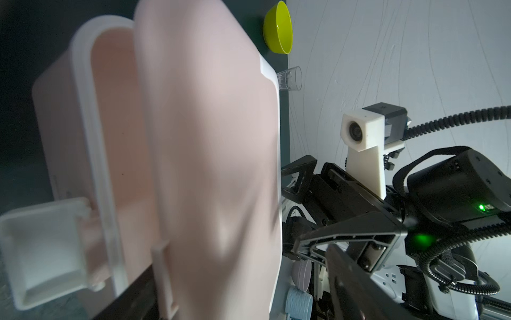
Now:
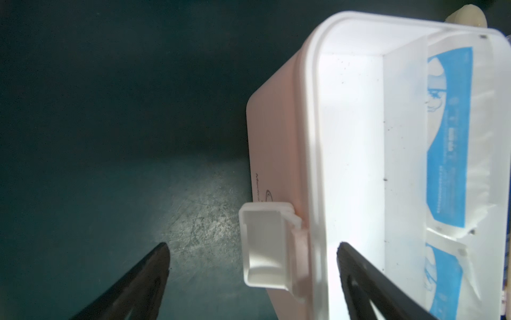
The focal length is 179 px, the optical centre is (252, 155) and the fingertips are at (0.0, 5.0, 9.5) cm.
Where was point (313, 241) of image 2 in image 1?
[104, 225]
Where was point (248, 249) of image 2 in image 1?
[21, 266]
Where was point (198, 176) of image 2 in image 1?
out of view
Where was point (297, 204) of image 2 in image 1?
[92, 197]
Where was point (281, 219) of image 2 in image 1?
[70, 216]
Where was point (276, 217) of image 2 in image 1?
[64, 215]
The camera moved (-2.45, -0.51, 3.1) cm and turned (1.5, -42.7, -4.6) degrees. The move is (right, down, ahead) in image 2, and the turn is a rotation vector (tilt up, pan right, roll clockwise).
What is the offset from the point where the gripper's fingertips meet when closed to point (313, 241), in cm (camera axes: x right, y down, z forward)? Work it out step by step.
In image 1: (104, 225)
Lens distortion: small
Corrected for the turn = (104, 225) rotated by (-1.5, 42.7, 4.6) degrees = (257, 209)
Shift in x = 257 - 313 = -56 px
Pixels from centre = 257 - 252 = 5 px
Depth = (focal length * move right - pixels from centre * move ahead) / shift = (179 * (-2.45) - 5 * 3.1) / (-56) = (-438.55 - 15.5) / (-56) = -454.05 / (-56) = 8.1 cm
Right of the camera ~ 2.8 cm
Down from the camera ~ 3.6 cm
Offset = (right, down, depth) - fingertips = (2.8, 3.6, 8.1) - (0.0, 5.0, 9.5) = (2.8, -1.4, -1.4) cm
Would closing now pinch that exact spot? no
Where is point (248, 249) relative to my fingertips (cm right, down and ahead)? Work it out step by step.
In image 1: (21, 266)
Lens distortion: small
Corrected for the turn = (21, 266) rotated by (-1.5, 42.7, 4.6) degrees = (217, 220)
Shift in x = 217 - 248 = -31 px
Pixels from centre = 217 - 252 = -35 px
Depth = (focal length * move right - pixels from centre * move ahead) / shift = (179 * (-2.45) - (-35) * 3.1) / (-31) = (-438.55 - (-108.5)) / (-31) = -330.05 / (-31) = 10.6 cm
Right of the camera ~ -0.2 cm
Down from the camera ~ 5.3 cm
Offset = (right, down, depth) - fingertips = (-0.2, 5.3, 10.6) - (0.0, 5.0, 9.5) = (-0.2, 0.3, 1.1) cm
Would closing now pinch that exact spot? maybe
